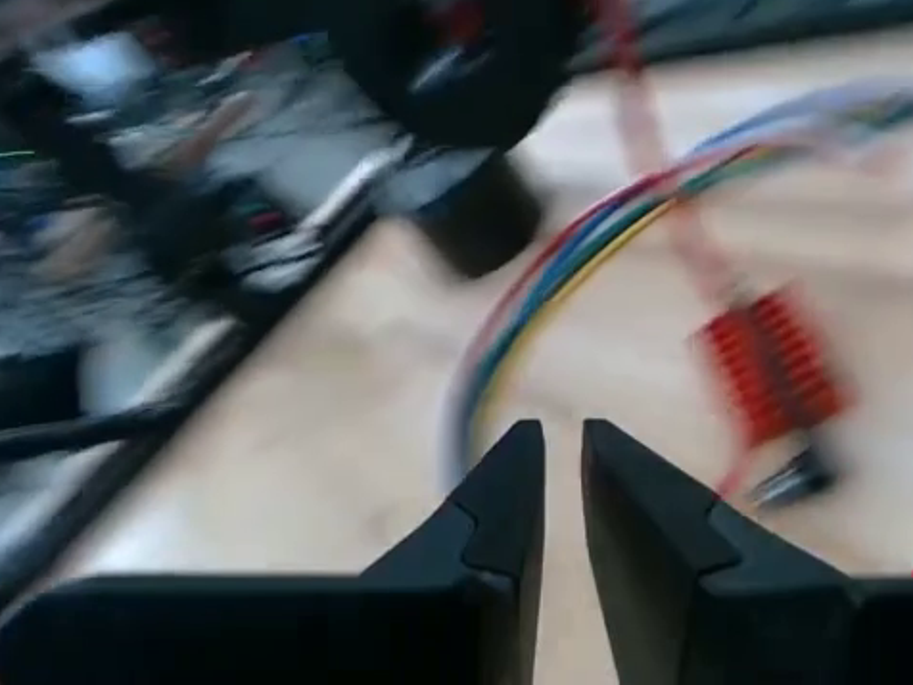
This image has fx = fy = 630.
If the arm carries something sideways from the small red ridged block near (727, 340) to the black spool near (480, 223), which direction does it move across the picture, left or right?
(a) right
(b) left
Answer: (b) left
With the camera looking straight north, which compass direction, west or east, leads from the small red ridged block near (727, 340) toward the black spool?
(a) east
(b) west
Answer: (b) west
Does the small red ridged block near (727, 340) fail to be nearer the lens than the black spool?
(a) yes
(b) no
Answer: (b) no
Would the black spool need a longer hook than the small red ridged block near (727, 340) to pull it in to the camera?
(a) yes
(b) no
Answer: (a) yes
Reading the image line by line, starting at the top like a page of text, which of the small red ridged block near (727, 340) or the black spool comes later?
(a) the small red ridged block
(b) the black spool
Answer: (a) the small red ridged block
